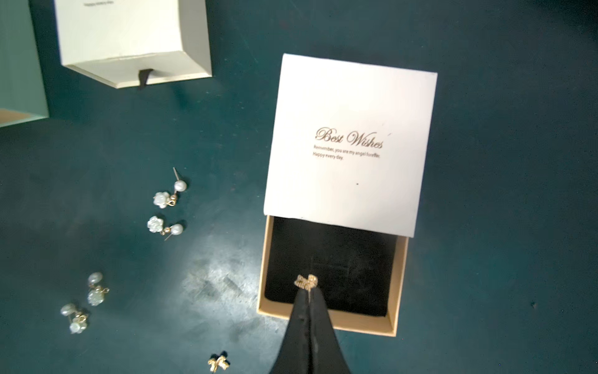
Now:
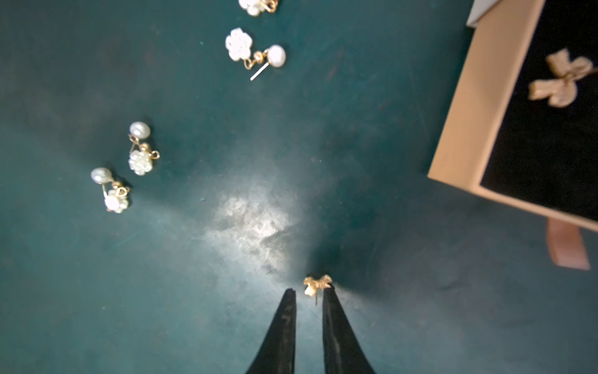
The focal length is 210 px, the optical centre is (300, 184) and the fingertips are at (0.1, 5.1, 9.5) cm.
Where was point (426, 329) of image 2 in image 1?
out of view
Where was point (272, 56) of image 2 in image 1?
[174, 231]
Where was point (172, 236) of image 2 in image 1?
[120, 342]
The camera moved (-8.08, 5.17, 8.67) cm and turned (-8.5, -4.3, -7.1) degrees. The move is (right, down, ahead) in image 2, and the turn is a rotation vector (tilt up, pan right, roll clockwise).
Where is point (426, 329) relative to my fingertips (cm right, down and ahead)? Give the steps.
In image 1: out of view, so can't triangulate
Depth ≈ 11.0 cm
Right of the camera ≈ 6.6 cm
Down from the camera ≈ 7.1 cm
From the fingertips = (right, down, depth) − fingertips = (6.6, 7.1, 11.0) − (0.1, 5.1, 9.5) = (6.5, 2.0, 1.5) cm
Is that point where the fingertips would close? no
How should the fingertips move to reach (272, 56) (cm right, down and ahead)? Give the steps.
In image 1: (174, 231)
Lens distortion: small, but non-square pixels can throw off triangulation
Depth ≈ 9.8 cm
Right of the camera ≈ -1.3 cm
Down from the camera ≈ -5.6 cm
From the fingertips = (right, down, depth) − fingertips = (-1.3, -5.6, 9.8) − (0.1, 5.1, 9.5) = (-1.4, -10.7, 0.3) cm
Is that point where the fingertips would close? no
